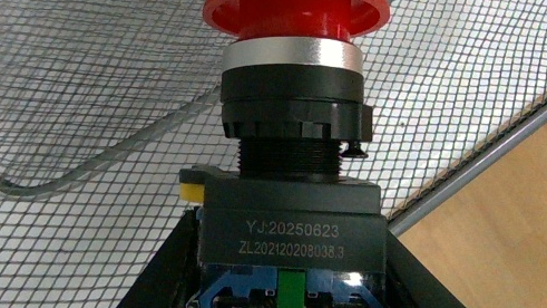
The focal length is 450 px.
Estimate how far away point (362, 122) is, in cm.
8.3
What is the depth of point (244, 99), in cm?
8.1
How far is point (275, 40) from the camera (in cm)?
7.9
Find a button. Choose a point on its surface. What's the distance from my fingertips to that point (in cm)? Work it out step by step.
Where the fingertips would meet: pixel (272, 213), depth ≈ 10.2 cm
Button: pixel (295, 12), depth ≈ 8.0 cm
Ahead = object depth − fingertip depth = 8.0 − 10.2 = -2.2 cm
Right of the fingertips ≈ 0.2 cm
Down from the fingertips ≈ -4.0 cm
Distance = √(ahead² + right² + down²) = √((-2.2)² + 0.2² + (-4.0)²) = 4.6 cm
